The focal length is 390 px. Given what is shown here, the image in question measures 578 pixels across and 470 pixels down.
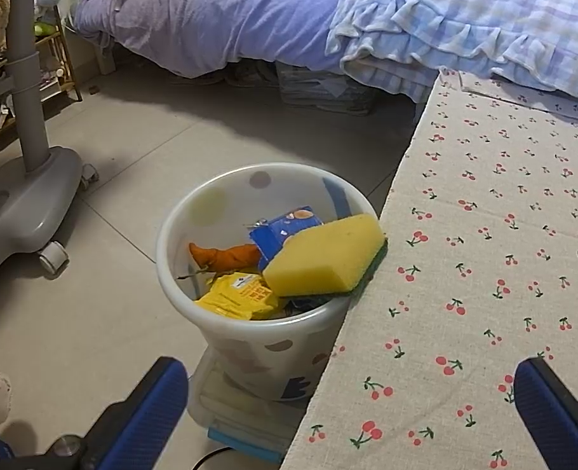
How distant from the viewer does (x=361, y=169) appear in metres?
0.873

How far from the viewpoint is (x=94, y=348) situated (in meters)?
0.603

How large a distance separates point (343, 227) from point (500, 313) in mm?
128

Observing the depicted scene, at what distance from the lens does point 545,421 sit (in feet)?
0.242

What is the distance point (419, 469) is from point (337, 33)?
0.633 m

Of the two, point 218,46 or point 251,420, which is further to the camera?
point 218,46

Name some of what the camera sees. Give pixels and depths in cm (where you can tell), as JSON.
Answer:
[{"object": "yellow packet", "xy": [236, 297], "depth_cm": 32.4}, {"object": "blue wrapper", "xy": [281, 231]}, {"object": "yellow sponge", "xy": [325, 266], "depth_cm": 25.3}, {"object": "white dotted trash bin", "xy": [188, 234], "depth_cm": 35.8}, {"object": "grey wheeled stand", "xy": [17, 183], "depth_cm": 79.9}]

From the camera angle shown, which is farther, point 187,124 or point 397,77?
point 187,124

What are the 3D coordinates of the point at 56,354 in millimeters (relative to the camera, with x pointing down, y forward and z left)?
(205, 595, 431)

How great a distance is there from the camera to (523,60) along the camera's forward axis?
0.416 meters

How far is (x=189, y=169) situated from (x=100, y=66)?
1116 millimetres

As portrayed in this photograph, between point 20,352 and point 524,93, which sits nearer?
point 524,93

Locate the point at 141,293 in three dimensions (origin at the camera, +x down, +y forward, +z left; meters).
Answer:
(0.103, 0.678, 0.274)

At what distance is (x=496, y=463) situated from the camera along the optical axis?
16.4cm

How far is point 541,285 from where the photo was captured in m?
0.246

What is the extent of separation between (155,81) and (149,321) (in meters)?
1.115

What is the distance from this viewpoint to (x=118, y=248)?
2.513 feet

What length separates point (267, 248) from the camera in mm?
345
